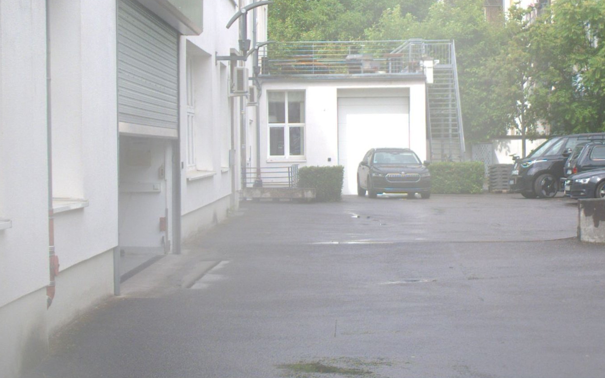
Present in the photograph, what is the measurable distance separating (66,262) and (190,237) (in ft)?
35.0

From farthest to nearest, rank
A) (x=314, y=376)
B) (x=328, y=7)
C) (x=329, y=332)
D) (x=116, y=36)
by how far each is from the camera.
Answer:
(x=328, y=7), (x=116, y=36), (x=329, y=332), (x=314, y=376)

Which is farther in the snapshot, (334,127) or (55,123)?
(334,127)

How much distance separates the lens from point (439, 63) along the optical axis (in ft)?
169

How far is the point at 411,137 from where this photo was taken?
172 ft

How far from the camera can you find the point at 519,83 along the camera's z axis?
2272 inches

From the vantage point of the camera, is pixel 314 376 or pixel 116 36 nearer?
pixel 314 376

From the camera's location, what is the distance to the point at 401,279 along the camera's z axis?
18.7m

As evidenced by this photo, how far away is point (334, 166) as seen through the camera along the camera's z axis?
51746 mm

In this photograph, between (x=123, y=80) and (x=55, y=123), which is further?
(x=123, y=80)

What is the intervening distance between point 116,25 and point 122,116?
3.24ft

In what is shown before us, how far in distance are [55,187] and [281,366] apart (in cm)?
214

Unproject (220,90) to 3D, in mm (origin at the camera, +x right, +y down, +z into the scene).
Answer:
(-1506, -1786, 28109)

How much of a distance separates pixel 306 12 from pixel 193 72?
5640cm

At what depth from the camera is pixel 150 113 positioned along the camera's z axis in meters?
18.0

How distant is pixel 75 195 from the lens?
1392 cm

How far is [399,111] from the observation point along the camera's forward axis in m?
52.3

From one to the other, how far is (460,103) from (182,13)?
44.5 m

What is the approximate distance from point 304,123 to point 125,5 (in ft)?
119

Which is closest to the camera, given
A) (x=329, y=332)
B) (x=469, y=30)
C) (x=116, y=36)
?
(x=329, y=332)

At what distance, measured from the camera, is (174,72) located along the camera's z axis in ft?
66.7

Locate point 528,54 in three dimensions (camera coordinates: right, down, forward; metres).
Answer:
(8.45, -5.01, 57.54)

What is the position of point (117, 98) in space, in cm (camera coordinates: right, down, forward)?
(-185, -90, 1527)
